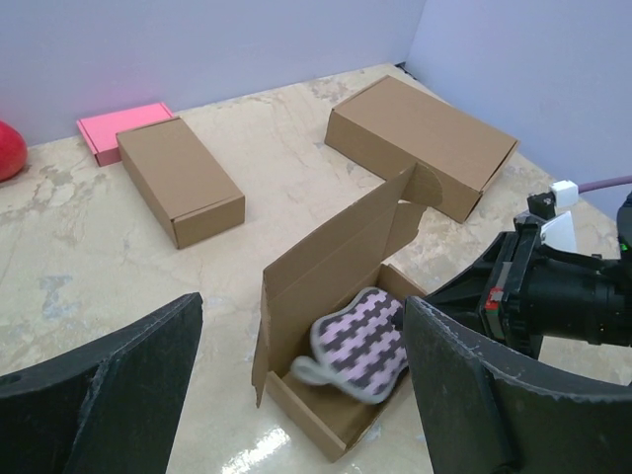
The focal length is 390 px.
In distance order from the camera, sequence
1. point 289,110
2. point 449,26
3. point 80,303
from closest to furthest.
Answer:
point 80,303
point 289,110
point 449,26

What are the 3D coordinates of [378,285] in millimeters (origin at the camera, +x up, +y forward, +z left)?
(-53, 451, -66)

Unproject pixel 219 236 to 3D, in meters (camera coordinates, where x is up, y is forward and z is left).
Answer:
(0.005, 0.486, 0.130)

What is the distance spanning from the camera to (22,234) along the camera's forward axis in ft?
1.452

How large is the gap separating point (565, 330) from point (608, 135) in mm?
553

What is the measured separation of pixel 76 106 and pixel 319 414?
0.525 meters

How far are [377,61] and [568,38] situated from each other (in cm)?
36.4

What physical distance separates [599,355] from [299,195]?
0.432 metres

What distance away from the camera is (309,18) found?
2.200 ft

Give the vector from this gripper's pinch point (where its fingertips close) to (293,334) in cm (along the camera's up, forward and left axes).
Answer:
(-5.8, 19.0, 1.7)

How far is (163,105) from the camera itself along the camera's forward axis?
1.965 ft

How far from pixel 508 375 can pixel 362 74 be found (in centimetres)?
83.6

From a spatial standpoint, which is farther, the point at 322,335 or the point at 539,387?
the point at 322,335

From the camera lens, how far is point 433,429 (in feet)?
0.360

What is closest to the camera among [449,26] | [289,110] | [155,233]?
[155,233]

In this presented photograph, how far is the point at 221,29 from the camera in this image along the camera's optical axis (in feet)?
1.938

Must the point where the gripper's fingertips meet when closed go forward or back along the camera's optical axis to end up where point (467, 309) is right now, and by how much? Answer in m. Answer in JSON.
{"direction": "forward", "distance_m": 0.143}

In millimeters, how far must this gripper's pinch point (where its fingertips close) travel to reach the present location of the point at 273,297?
124

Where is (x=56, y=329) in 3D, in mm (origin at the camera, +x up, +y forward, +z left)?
(-89, 381, 266)

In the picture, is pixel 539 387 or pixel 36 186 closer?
pixel 539 387

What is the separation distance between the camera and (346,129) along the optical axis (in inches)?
23.61

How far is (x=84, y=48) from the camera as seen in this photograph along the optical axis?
0.498 metres

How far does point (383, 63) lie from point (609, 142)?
47.5 cm

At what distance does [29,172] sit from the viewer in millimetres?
503

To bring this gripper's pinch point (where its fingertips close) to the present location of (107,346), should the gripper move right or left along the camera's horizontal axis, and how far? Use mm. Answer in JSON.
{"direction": "left", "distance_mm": 44}

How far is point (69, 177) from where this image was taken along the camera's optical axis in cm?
50.9
